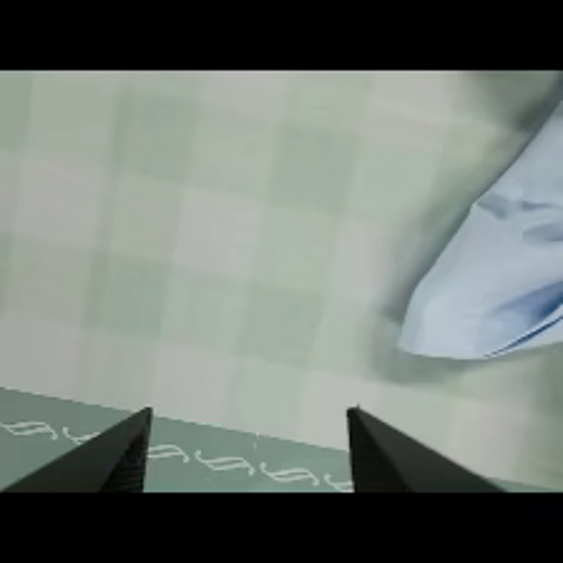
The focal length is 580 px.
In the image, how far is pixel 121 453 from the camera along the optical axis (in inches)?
6.26

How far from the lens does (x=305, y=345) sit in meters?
0.295

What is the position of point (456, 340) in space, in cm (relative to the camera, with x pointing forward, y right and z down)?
(29.8, 10.9, 1.4)

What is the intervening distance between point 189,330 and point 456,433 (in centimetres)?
15.1

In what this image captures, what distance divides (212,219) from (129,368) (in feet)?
0.282

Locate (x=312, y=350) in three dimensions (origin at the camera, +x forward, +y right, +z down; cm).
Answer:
(29.5, 3.5, 1.9)

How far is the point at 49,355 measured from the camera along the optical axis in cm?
29.1

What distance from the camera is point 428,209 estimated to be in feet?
0.943

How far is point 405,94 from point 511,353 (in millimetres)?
142

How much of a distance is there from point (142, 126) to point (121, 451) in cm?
17.6

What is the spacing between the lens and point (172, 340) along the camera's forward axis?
292 millimetres

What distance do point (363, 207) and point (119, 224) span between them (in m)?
0.121

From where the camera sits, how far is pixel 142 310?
289 millimetres

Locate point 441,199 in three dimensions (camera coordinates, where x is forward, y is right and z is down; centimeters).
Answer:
(28.7, 9.8, -5.7)

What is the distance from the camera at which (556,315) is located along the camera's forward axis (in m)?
0.288

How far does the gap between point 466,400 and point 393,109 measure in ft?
0.504

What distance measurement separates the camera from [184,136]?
279 millimetres

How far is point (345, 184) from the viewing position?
28.4 cm
